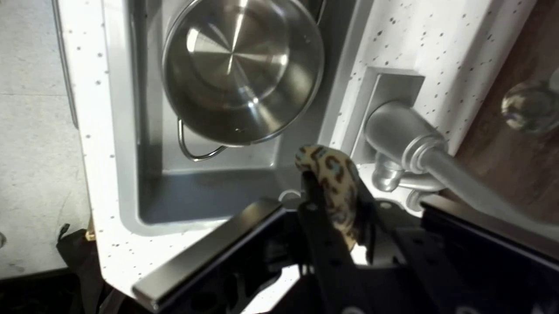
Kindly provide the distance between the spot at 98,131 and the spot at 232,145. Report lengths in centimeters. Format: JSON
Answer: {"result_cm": 10.2}
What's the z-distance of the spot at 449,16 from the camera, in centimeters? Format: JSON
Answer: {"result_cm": 27.7}
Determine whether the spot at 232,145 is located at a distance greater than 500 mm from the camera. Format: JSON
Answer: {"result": false}
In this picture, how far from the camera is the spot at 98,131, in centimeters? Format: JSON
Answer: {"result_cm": 23.3}
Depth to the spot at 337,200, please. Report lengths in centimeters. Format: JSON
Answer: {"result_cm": 14.4}
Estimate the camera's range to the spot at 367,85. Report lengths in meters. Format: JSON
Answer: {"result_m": 0.284}
